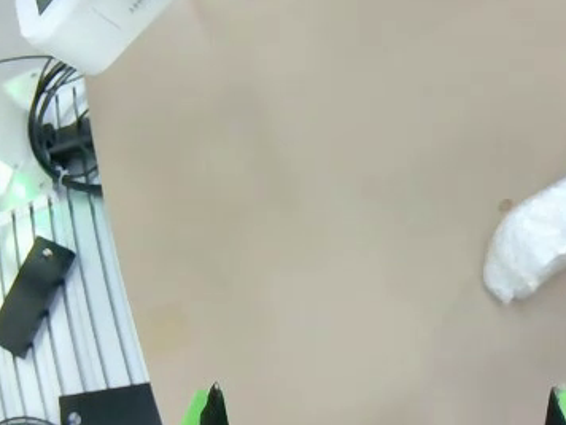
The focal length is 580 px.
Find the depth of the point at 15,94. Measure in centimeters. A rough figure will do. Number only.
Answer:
82
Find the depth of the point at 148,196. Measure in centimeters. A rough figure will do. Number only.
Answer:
56
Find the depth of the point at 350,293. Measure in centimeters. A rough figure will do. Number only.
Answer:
49
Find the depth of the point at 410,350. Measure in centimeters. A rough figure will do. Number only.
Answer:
46
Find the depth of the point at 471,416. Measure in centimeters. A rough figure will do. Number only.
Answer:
43
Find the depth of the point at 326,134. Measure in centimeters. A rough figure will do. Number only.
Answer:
56
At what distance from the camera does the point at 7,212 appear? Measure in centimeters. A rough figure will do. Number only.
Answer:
74
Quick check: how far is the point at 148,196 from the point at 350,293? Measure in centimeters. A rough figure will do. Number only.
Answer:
22
